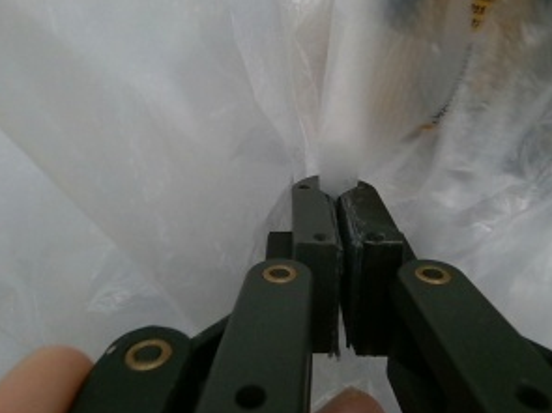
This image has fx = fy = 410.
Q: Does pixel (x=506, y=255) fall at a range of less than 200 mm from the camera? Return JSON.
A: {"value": true}
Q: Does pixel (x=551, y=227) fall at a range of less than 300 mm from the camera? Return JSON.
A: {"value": true}
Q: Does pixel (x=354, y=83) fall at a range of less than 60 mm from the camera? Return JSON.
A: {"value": false}
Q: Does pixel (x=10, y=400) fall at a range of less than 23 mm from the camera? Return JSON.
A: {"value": false}
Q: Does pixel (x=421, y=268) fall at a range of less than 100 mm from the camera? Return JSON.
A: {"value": true}
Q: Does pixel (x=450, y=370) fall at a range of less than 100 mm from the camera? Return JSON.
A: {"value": true}
